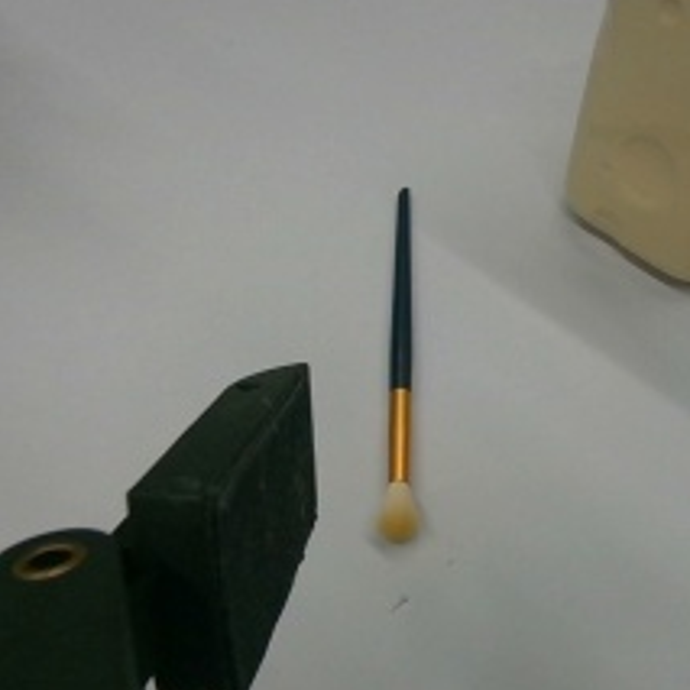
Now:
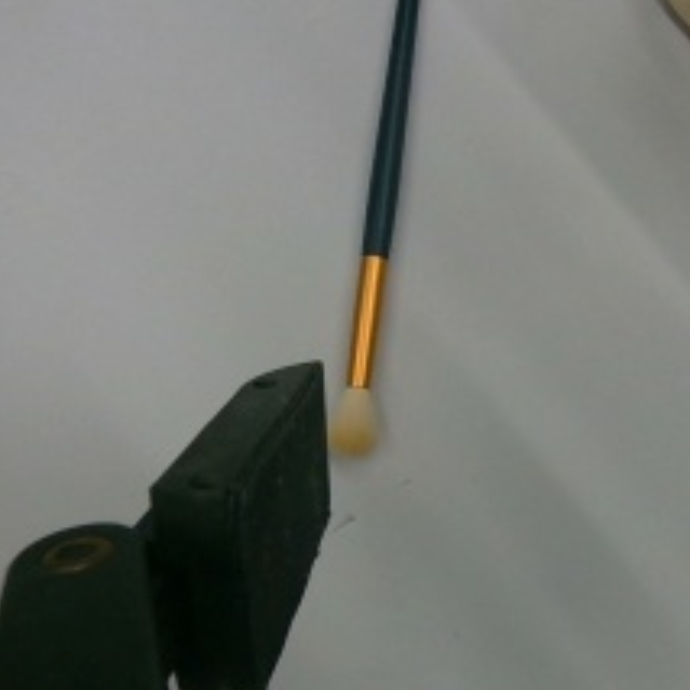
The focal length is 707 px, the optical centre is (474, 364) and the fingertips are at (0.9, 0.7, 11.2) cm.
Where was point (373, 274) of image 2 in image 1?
[400, 401]
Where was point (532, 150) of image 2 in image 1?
[509, 316]
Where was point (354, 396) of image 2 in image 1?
[397, 489]
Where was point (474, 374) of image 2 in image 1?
[494, 470]
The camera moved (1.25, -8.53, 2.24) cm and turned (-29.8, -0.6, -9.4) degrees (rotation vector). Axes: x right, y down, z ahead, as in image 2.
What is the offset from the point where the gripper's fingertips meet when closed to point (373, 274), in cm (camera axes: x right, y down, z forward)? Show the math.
Same point in image 1: (400, 401)
Lens distortion: small
Without the rotation = (400, 401) rotated by (29.8, 0.6, 9.4) degrees = (427, -6)
Parallax in y = -6 - 274 = -280 px
Pixels from centre = -6 - 364 = -370 px
Depth = (focal length × move down - pixels from centre × move ahead) / parallax = (707 × (-8.53) - (-370) × 2.24) / (-280) = (-6030.71 - (-828.8)) / (-280) = -5201.91 / (-280) = 18.6 cm
Right of the camera = (x - centre x) × depth / focal length = (373 - 474) × 18.6 / 707 = -2.7 cm
Down from the camera = (y - centre y) × depth / focal length = (274 - 364) × 18.6 / 707 = -2.4 cm
Offset = (right, down, depth) - fingertips = (-2.7, -2.4, 18.6) - (0.9, 0.7, 11.2) = (-3.6, -3.1, 7.4) cm
Would the fingertips close on that exact spot? no
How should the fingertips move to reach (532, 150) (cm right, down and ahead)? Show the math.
Same point in image 1: (509, 316)
Lens distortion: small
Without the rotation = (509, 316) rotated by (29.8, 0.6, 9.4) degrees = (568, -96)
Parallax in y = -96 - 150 = -246 px
Pixels from centre = -96 - 364 = -460 px
Depth = (focal length × move down - pixels from centre × move ahead) / parallax = (707 × (-8.53) - (-460) × 2.24) / (-246) = (-6030.71 - (-1030.4)) / (-246) = -5000.31 / (-246) = 20.3 cm
Right of the camera = (x - centre x) × depth / focal length = (532 - 474) × 20.3 / 707 = 1.7 cm
Down from the camera = (y - centre y) × depth / focal length = (150 - 364) × 20.3 / 707 = -6.1 cm
Offset = (right, down, depth) - fingertips = (1.7, -6.1, 20.3) - (0.9, 0.7, 11.2) = (0.8, -6.8, 9.1) cm
Would the fingertips close on that exact spot? no
